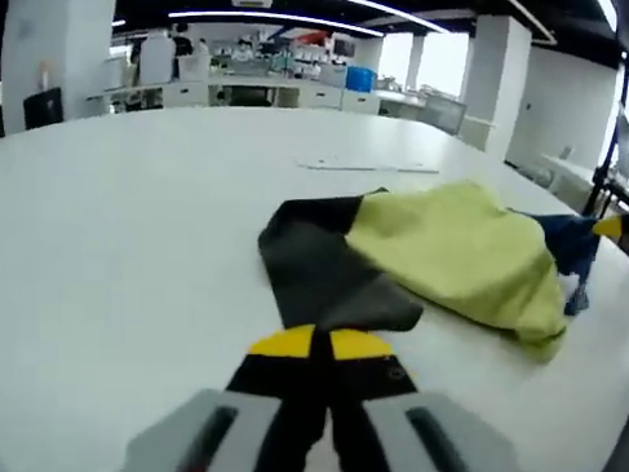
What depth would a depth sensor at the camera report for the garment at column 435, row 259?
The garment at column 435, row 259 sits about 26.3cm away.

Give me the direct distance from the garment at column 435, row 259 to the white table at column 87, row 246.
My estimate is 37.5cm.

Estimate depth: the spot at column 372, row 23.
The depth is 547.6cm.

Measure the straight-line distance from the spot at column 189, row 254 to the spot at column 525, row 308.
I get 31.3cm.

